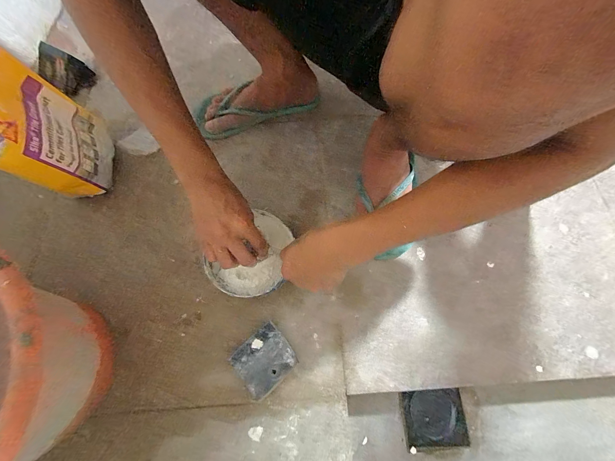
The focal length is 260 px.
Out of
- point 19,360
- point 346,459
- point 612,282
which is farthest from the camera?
point 612,282

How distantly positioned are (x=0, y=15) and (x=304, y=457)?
1037mm

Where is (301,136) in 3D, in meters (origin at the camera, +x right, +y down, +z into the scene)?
(-0.013, -0.192, 0.534)

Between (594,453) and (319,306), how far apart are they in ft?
1.687

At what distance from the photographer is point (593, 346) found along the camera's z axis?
39.4 cm

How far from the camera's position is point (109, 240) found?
0.452 meters

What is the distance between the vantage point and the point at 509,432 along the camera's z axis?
44.1 centimetres

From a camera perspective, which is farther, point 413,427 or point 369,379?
point 413,427

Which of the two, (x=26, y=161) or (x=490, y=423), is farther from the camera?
(x=490, y=423)

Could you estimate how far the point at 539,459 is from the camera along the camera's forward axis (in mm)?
430

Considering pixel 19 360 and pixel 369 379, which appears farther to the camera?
pixel 369 379

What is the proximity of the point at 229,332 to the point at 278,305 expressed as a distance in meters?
0.085

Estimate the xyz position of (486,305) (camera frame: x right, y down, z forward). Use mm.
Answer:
(289, 121, 424)

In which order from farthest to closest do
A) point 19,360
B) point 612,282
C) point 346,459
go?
point 612,282 > point 346,459 > point 19,360

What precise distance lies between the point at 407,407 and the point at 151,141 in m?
0.683

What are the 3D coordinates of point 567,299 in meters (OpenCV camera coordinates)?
(0.421, 0.112, 0.424)

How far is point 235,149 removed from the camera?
1.722ft

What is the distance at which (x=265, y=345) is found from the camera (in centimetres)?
38.4

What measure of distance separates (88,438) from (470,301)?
585 mm

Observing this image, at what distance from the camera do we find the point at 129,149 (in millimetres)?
510

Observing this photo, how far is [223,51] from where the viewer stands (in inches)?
25.32

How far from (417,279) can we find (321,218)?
0.191 m

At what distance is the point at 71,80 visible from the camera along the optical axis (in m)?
0.572
